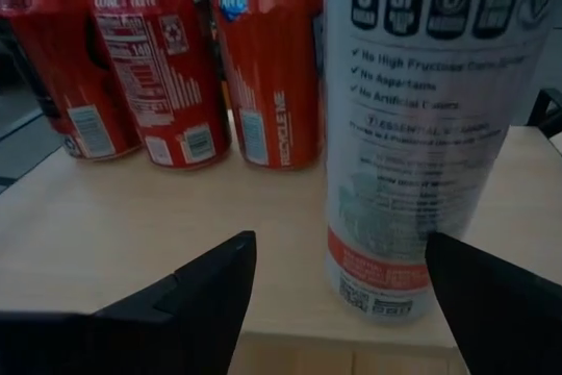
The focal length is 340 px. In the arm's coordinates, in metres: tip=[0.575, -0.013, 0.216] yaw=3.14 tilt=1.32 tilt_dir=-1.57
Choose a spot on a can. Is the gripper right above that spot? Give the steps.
Can: pixel (435, 156)
Spot straight below the gripper: (341, 361)
Offset right in the picture ≈ 0.023 m
Offset up in the picture ≈ 0.000 m
Picture right, in the arm's axes = (cos(yaw), sin(yaw)) = (cos(3.14), sin(3.14)) = (-1.000, 0.002)
Picture up, in the arm's axes = (-sin(yaw), cos(yaw)) = (-0.002, -1.000)
Move = offset right · picture right + offset up · picture up = 0.023 · (-1.000, 0.002) + 0.000 · (-0.002, -1.000) = (-0.023, 0.000) m
New position = tip + move = (0.575, -0.013) + (-0.023, 0.000) = (0.552, -0.013) m
Distance to move = √((-0.023)² + 0.000²) = 0.023 m
Lined up (within 0.02 m)? 0.023 ≥ 0.02, so no
